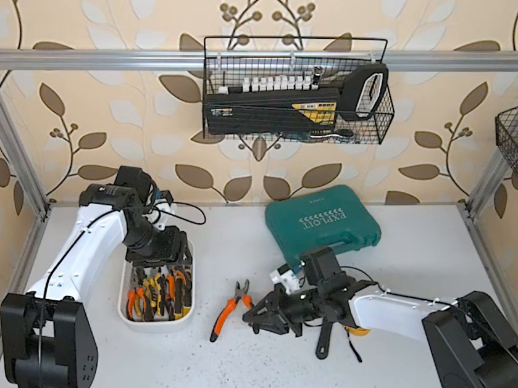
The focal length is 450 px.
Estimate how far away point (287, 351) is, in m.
0.955
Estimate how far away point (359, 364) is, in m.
0.948
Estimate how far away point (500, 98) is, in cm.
101.8
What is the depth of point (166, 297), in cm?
101.9
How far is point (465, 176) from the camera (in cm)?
118.5
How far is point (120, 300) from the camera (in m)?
0.968
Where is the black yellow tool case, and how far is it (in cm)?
(229, 113), 84.7 cm
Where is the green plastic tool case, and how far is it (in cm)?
(332, 219), 113.3 cm
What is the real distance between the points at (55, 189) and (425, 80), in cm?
95.6
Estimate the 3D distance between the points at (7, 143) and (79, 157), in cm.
16.7
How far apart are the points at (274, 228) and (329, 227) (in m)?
0.135
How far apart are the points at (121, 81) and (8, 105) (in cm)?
27.7
